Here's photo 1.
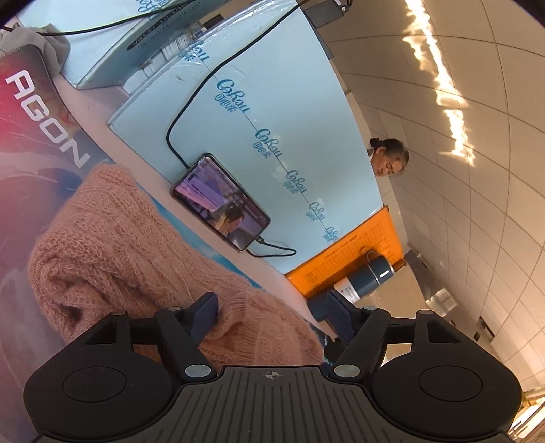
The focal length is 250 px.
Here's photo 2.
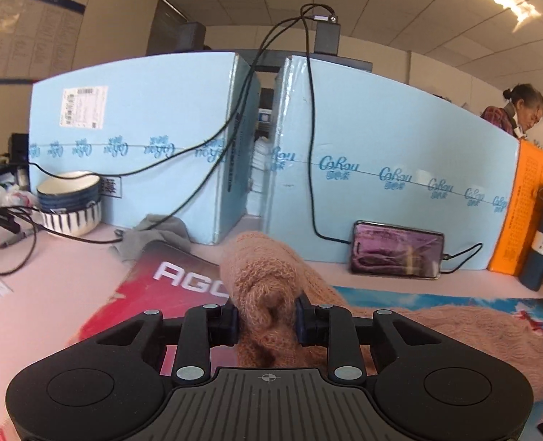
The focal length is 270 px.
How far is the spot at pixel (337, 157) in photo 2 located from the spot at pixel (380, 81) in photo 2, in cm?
12.4
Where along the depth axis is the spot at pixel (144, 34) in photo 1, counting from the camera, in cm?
21.5
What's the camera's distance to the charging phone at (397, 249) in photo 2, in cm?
35.9
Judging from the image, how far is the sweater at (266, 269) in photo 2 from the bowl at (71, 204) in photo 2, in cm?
33.8
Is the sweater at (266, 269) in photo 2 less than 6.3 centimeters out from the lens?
nope
